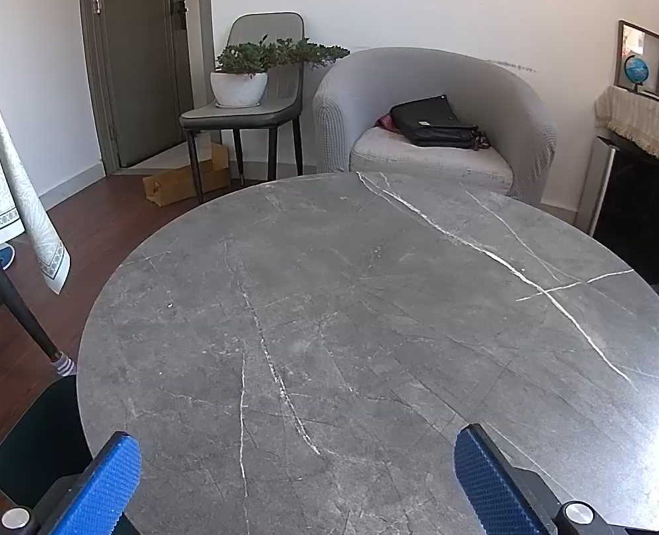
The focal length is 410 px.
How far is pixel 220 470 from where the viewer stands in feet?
0.53

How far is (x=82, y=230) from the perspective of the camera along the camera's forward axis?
1.58 m

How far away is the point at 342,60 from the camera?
1313mm

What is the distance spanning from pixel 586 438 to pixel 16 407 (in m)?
1.11

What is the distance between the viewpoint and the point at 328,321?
25.7 cm

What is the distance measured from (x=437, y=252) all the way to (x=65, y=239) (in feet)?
5.61

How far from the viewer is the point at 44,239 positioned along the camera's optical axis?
0.62m

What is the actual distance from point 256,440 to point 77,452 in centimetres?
55.5

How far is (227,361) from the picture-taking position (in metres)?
0.22

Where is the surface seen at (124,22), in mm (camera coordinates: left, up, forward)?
(1210, 1568, 1966)

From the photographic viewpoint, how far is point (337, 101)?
1064 mm

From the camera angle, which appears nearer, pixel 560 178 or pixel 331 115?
pixel 331 115

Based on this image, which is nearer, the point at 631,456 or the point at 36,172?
the point at 631,456

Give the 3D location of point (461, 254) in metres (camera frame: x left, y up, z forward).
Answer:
(-0.112, 0.013, 0.337)

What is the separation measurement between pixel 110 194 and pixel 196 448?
214.7 centimetres

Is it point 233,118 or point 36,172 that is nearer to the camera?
point 233,118

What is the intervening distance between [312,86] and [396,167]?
2.410ft

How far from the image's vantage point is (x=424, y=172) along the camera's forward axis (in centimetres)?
111.6

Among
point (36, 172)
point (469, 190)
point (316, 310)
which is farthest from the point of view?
point (36, 172)

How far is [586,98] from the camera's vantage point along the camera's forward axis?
4.418ft

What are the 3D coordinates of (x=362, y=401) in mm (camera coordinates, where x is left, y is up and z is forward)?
(-17, -68, 201)

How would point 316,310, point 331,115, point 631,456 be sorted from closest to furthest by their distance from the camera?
point 631,456 → point 316,310 → point 331,115

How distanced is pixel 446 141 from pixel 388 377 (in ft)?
3.84
